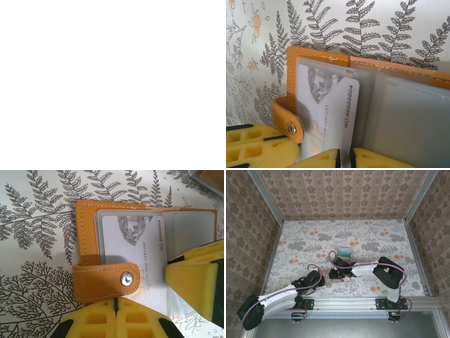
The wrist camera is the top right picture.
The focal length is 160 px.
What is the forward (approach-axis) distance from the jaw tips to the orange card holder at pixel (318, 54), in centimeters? Estimated 3.1 cm.
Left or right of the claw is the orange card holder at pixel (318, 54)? Left, I think.
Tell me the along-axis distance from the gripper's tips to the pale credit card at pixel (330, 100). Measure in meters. Roughly 0.013 m.
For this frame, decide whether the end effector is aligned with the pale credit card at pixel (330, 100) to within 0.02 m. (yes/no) no
